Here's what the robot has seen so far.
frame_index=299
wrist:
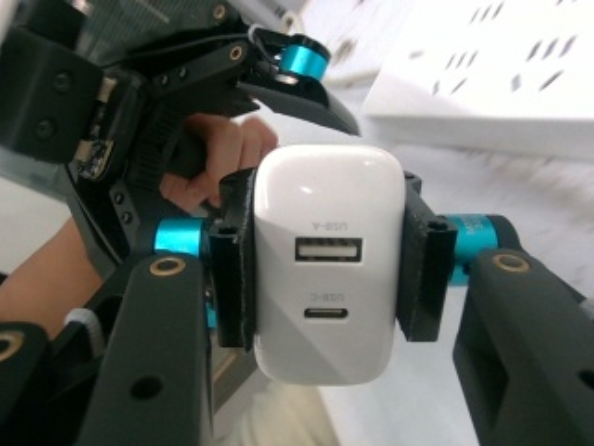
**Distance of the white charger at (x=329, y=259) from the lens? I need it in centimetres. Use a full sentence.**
The distance between the lens and the white charger at (x=329, y=259) is 9.5 cm.

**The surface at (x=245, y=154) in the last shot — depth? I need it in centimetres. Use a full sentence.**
The surface at (x=245, y=154) in the last shot appears at a camera distance of 22.2 cm.

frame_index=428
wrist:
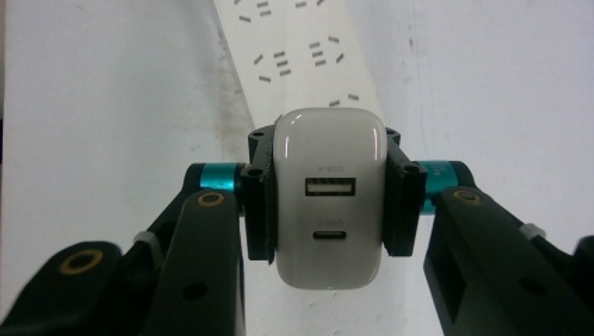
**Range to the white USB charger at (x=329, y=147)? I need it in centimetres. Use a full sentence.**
The white USB charger at (x=329, y=147) has a depth from the camera of 9.3 cm.

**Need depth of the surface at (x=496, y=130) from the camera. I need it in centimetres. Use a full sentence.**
The surface at (x=496, y=130) lies at roughly 25.7 cm from the camera.

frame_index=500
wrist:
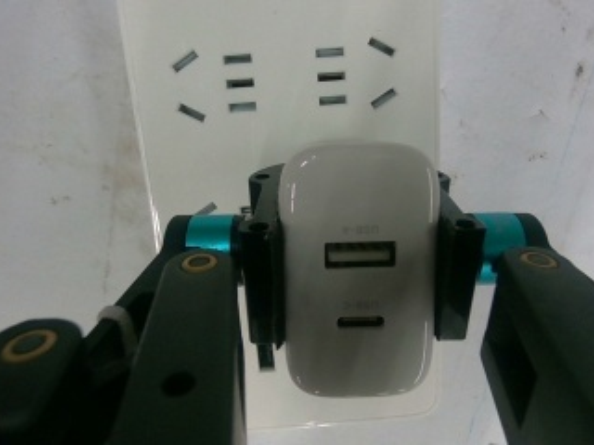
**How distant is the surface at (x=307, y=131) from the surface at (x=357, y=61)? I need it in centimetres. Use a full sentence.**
distance from the surface at (x=357, y=61) to the surface at (x=307, y=131) is roughly 2.3 cm

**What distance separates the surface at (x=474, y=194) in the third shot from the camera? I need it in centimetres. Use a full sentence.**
Seen from the camera, the surface at (x=474, y=194) in the third shot lies at a depth of 14.7 cm.

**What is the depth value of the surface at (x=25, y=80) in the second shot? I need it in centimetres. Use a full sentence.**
Seen from the camera, the surface at (x=25, y=80) in the second shot lies at a depth of 20.5 cm.

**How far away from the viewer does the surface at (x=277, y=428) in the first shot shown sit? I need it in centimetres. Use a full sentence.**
The surface at (x=277, y=428) in the first shot shown appears at a camera distance of 41.7 cm.

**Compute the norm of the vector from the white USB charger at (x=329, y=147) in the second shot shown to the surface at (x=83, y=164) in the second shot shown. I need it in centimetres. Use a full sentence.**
A string stretched from the white USB charger at (x=329, y=147) in the second shot shown to the surface at (x=83, y=164) in the second shot shown would measure 19.3 cm.

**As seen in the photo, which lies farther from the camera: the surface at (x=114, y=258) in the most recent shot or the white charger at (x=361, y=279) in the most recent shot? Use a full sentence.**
Of the surface at (x=114, y=258) in the most recent shot and the white charger at (x=361, y=279) in the most recent shot, the more distant from the viewpoint is the surface at (x=114, y=258) in the most recent shot.

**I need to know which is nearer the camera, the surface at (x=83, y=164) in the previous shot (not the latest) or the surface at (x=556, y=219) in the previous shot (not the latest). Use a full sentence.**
Between the surface at (x=556, y=219) in the previous shot (not the latest) and the surface at (x=83, y=164) in the previous shot (not the latest), the nearer to the camera turns out to be the surface at (x=83, y=164) in the previous shot (not the latest).

